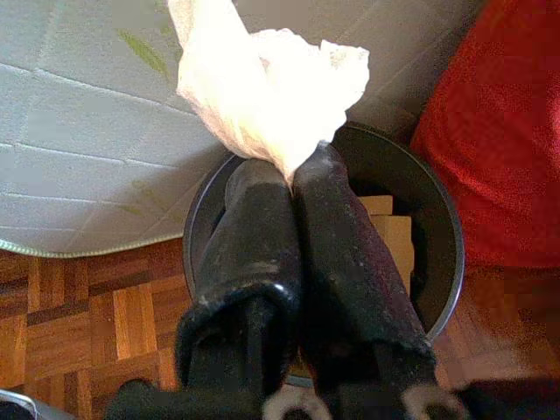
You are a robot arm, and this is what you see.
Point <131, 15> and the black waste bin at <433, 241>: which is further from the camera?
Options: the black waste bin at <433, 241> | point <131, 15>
the black waste bin at <433, 241>

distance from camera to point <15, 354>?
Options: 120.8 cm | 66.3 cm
66.3 cm

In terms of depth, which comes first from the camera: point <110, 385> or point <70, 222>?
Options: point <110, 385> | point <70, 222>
point <70, 222>

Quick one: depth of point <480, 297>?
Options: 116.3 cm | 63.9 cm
63.9 cm

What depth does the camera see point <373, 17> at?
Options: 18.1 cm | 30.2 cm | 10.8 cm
30.2 cm

